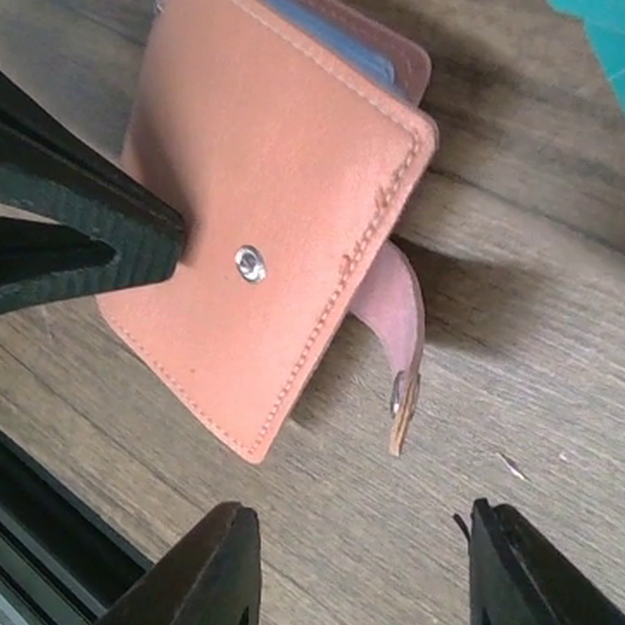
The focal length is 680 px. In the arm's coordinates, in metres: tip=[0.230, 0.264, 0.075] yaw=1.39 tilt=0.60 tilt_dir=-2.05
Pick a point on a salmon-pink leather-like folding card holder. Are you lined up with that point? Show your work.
Salmon-pink leather-like folding card holder: pixel (278, 128)
Spot straight below the gripper: (526, 391)
Offset right in the image ≈ -0.051 m
Offset up in the image ≈ 0.056 m
Image right, in the arm's axes = (cos(yaw), sin(yaw)) = (cos(1.39), sin(1.39)) = (0.180, 0.984)
Image up, in the arm's axes = (-sin(yaw), cos(yaw)) = (-0.984, 0.180)
Move = offset right · image right + offset up · image up = -0.051 · (0.180, 0.984) + 0.056 · (-0.984, 0.180) = (-0.064, -0.040) m
Target = tip + move = (0.230, 0.264) + (-0.064, -0.040) = (0.166, 0.224) m
Distance to move = √((-0.064)² + (-0.040)²) = 0.075 m
Lined up (within 0.02 m)? 0.075 ≥ 0.02, so no
